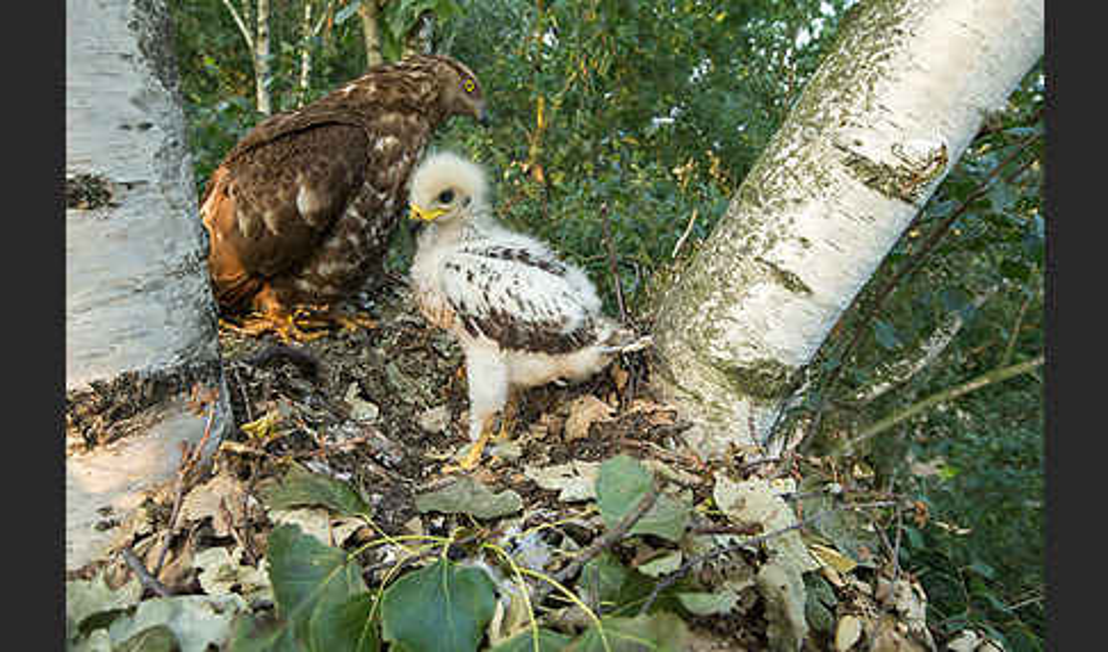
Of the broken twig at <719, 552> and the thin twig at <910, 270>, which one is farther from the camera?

The thin twig is the more distant one.

